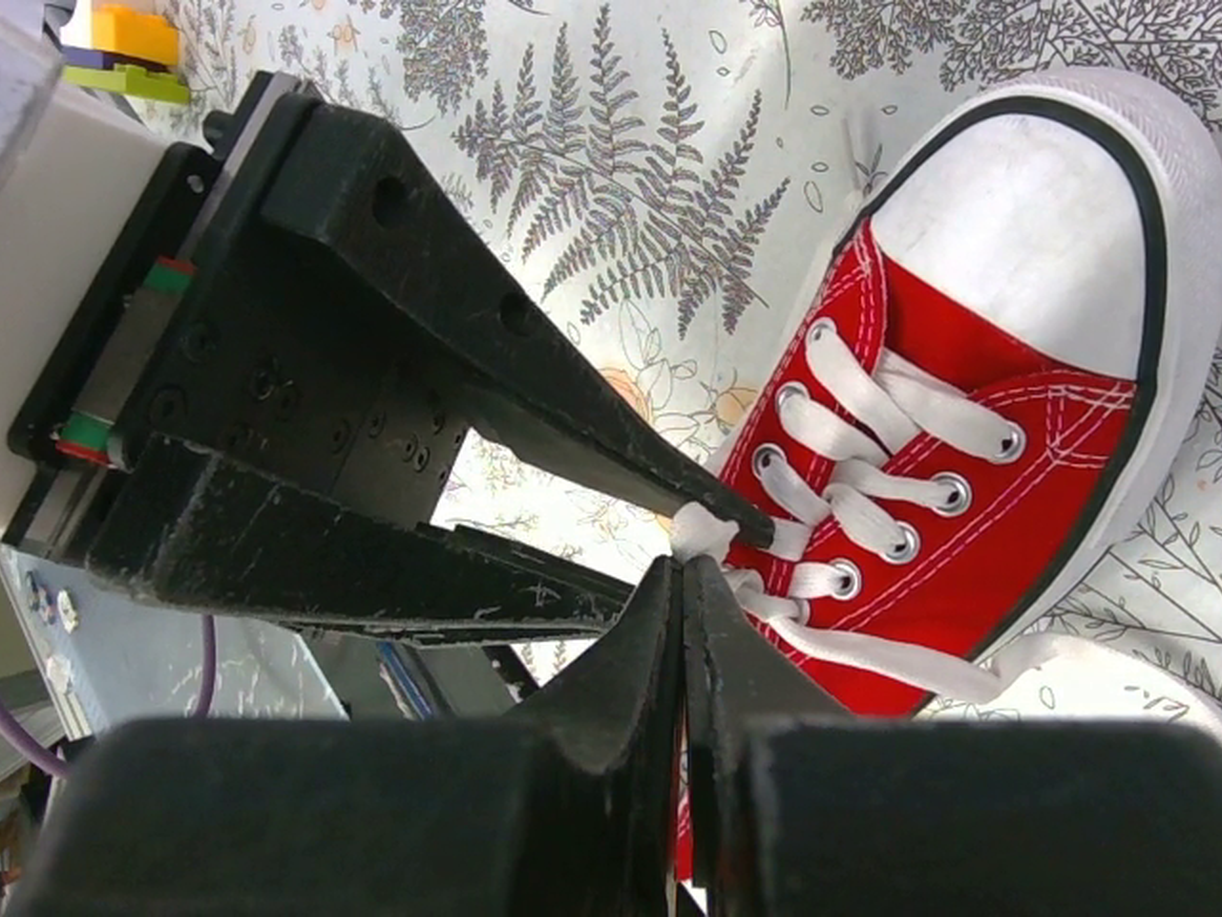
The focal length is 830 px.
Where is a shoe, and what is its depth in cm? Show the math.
Pixel: (953, 444)
Edges: (822, 288), (1156, 489)
Size in the image = √((1156 - 822)² + (489 - 288)²) = 390 px
Actual size ≈ 8.5 cm
Depth = focal length × actual size / size in the image = 830 × 8.5 / 390 = 18.1 cm
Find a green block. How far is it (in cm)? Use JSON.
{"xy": [126, 81], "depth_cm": 45.4}
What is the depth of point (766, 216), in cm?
24.9
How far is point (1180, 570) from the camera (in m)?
0.19
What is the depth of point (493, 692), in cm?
36.1
